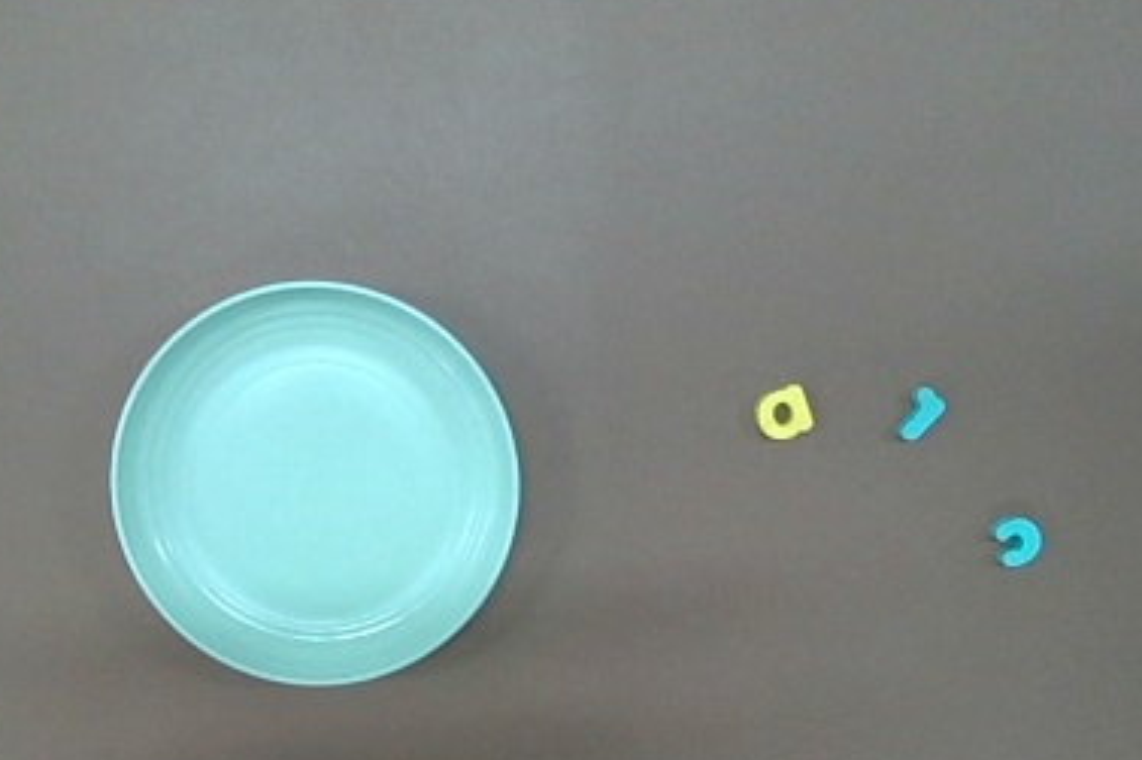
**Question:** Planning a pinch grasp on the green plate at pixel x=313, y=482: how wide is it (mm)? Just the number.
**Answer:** 197

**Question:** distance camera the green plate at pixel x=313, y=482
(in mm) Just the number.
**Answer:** 590

